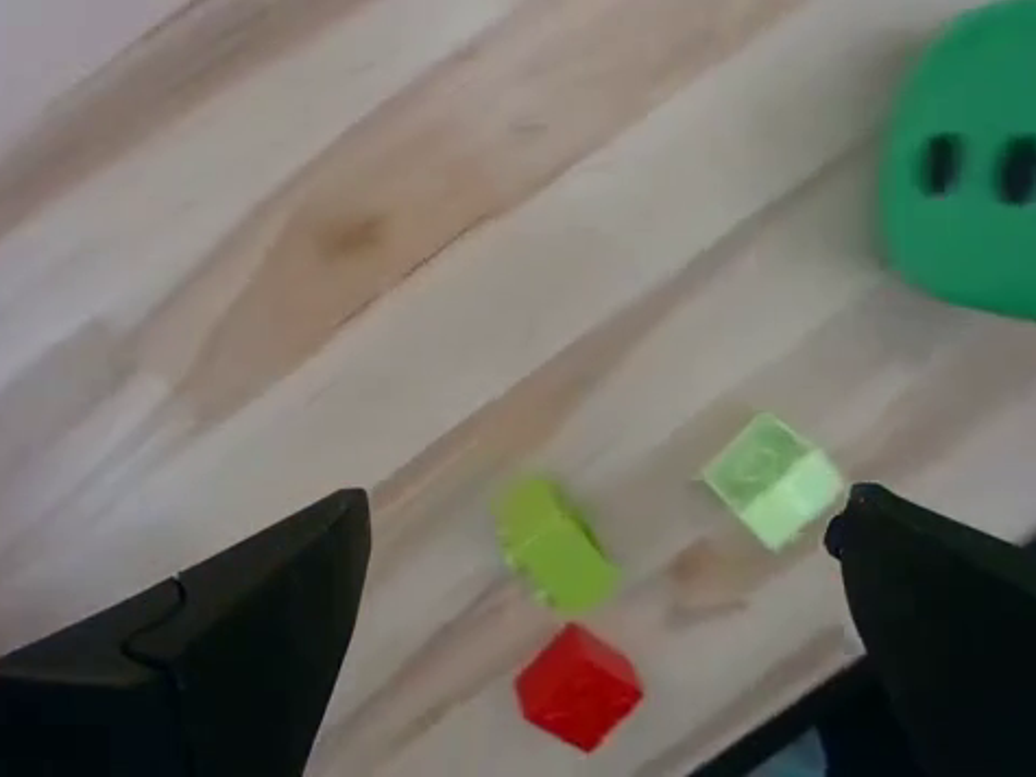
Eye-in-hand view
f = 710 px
the red block at pixel (x=581, y=686) depth from viewpoint (cm): 24
the red block at pixel (x=581, y=686) est. width (cm): 4
the lime green block at pixel (x=775, y=481) to the red block at pixel (x=581, y=686) straight line (cm): 10
the lime green block at pixel (x=775, y=481) width (cm): 4
